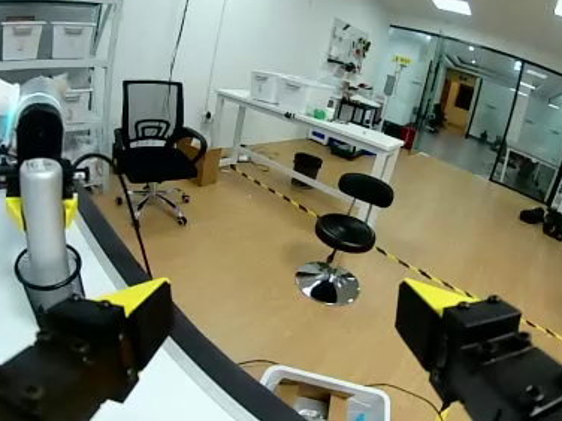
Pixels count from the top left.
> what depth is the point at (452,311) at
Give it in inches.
2.9 in.
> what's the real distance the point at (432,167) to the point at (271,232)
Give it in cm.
364.9 cm.
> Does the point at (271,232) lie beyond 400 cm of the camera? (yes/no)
No.
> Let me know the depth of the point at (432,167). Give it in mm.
4662 mm.
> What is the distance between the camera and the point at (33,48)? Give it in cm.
122.4 cm.
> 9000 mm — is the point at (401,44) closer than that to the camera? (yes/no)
Yes.
